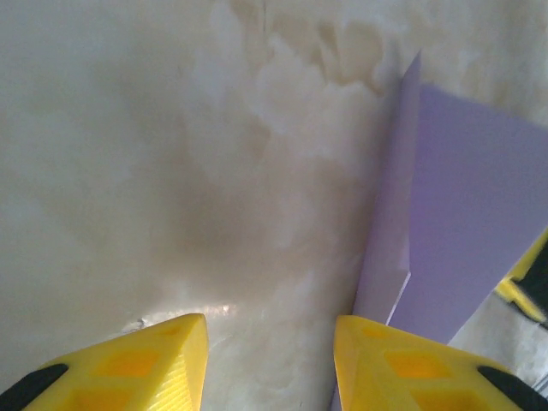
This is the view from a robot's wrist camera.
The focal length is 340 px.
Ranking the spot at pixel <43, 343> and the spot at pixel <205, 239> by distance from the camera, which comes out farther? The spot at pixel <205, 239>.
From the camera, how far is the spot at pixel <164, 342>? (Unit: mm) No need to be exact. 74 millimeters.
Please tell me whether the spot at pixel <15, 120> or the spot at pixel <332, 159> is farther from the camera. The spot at pixel <332, 159>.
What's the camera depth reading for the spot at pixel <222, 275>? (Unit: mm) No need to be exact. 116 millimeters.
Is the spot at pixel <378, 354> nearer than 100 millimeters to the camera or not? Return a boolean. True
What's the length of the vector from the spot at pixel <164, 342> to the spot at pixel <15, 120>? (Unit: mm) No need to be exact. 61 millimeters.
